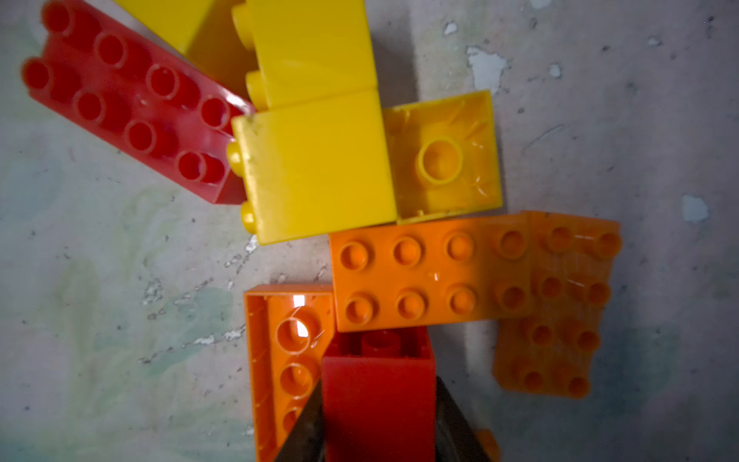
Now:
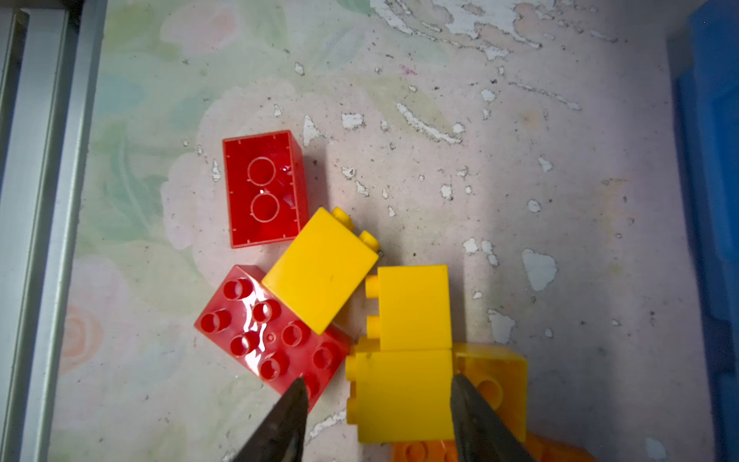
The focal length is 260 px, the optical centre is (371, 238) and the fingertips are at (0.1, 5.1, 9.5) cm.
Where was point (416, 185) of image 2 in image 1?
out of view
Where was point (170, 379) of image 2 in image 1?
[54, 207]
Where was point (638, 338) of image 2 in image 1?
[685, 60]
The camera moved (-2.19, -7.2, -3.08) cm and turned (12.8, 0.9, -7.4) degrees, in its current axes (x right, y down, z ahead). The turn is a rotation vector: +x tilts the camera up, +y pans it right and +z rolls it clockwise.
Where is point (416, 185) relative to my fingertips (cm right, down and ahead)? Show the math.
In image 1: out of view, so can't triangulate
Depth by eye ≈ 14.4 cm
Right of the camera ≈ 2.5 cm
Down from the camera ≈ -2.7 cm
Offset = (right, down, depth) − fingertips = (2.5, -2.7, 14.4) − (0.1, 5.1, 9.5) = (2.4, -7.8, 4.9) cm
Would closing now pinch that exact spot? no
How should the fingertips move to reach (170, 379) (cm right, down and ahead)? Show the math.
In image 1: (54, 207)
Lens distortion: small
Without the rotation = (54, 207) rotated by (-12.8, -0.9, 7.4) degrees = (53, 224)
Shift in y = 224 − 379 = -155 px
Pixels from centre = 224 − 238 = -14 px
Depth = (focal length × move down − pixels from centre × move ahead) ÷ shift = (260 × (-7.2) − (-14) × (-3.08)) ÷ (-155) = (-1872 − 43.12) ÷ (-155) = -1915.12 ÷ (-155) = 12.4 cm
Right of the camera ≈ -9.7 cm
Down from the camera ≈ 6.4 cm
Offset = (right, down, depth) − fingertips = (-9.7, 6.4, 12.4) − (0.1, 5.1, 9.5) = (-9.8, 1.3, 2.9) cm
Would closing now pinch that exact spot? no
